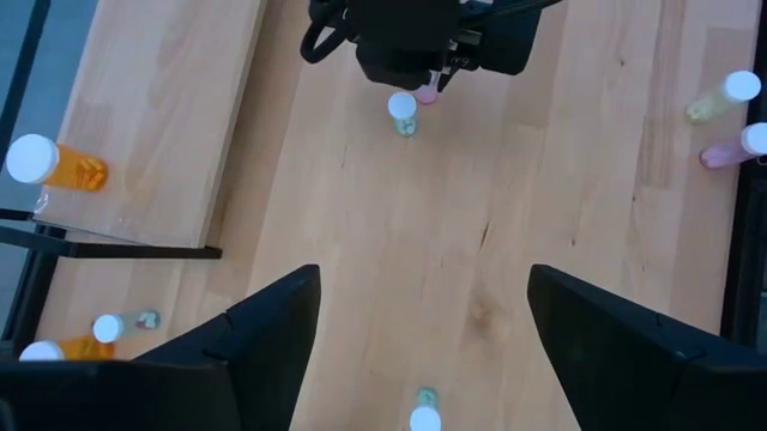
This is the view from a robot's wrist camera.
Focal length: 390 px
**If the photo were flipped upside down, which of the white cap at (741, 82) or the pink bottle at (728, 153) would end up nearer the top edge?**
The pink bottle.

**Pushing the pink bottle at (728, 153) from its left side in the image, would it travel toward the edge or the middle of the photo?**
The edge.

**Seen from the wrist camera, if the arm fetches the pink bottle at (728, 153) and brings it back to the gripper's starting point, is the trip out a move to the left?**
No.

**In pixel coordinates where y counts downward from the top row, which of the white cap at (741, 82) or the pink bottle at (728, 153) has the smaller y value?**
The white cap.

